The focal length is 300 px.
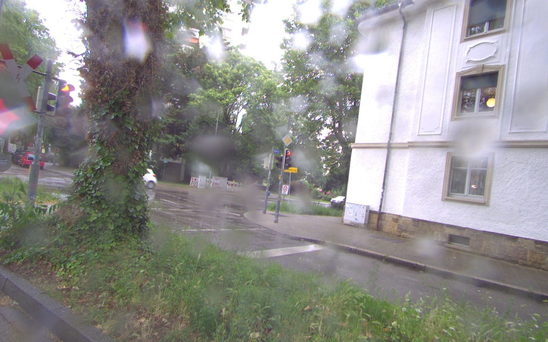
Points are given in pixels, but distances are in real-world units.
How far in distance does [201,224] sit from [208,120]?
25.3 metres

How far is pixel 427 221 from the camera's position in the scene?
1152 centimetres

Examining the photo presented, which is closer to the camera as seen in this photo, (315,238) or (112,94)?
(112,94)

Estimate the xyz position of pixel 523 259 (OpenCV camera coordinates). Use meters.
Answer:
(7.91, 2.72, 9.22)

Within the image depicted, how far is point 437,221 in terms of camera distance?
11313 millimetres

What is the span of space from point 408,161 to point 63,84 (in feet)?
39.3

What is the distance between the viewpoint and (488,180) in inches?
404

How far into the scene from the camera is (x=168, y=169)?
4839 centimetres

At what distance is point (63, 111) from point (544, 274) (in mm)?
13590

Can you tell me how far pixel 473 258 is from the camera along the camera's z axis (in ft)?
32.5

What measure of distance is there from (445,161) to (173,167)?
4366 cm

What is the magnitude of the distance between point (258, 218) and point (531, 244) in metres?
10.1

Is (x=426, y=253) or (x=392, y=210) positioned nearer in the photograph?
(x=426, y=253)

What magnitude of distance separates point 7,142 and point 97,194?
82.2m

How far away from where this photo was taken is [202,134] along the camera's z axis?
3259 cm

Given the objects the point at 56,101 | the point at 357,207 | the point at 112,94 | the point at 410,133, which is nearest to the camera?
the point at 112,94

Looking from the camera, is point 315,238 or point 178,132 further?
point 178,132

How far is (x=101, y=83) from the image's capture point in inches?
164

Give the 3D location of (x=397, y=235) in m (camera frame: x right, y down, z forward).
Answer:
(5.25, 2.63, 12.51)

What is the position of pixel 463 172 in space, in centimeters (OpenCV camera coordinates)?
(734, 7, 1137)

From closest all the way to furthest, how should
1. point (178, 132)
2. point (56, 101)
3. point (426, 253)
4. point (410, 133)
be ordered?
point (56, 101), point (426, 253), point (410, 133), point (178, 132)

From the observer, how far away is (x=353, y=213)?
45.9ft

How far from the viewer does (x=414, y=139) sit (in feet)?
40.7
